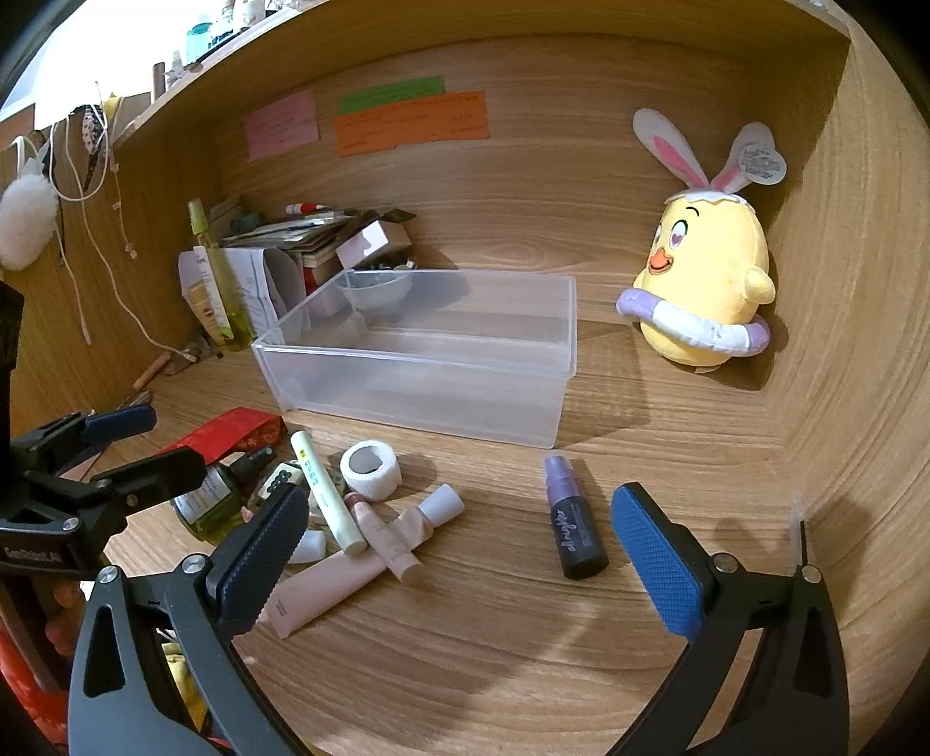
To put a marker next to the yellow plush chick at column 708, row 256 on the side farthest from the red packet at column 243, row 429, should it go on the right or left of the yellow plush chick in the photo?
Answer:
Right.
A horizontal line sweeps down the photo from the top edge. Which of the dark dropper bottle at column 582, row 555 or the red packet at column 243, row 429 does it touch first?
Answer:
The red packet.
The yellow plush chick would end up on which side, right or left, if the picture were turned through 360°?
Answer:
Right.
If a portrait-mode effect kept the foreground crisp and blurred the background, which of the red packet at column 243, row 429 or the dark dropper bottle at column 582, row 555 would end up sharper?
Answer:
The dark dropper bottle.
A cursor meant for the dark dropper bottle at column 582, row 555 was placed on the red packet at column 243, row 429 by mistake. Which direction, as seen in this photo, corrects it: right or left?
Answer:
Right.
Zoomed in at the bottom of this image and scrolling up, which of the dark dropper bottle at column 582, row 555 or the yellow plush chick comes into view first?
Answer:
The dark dropper bottle.
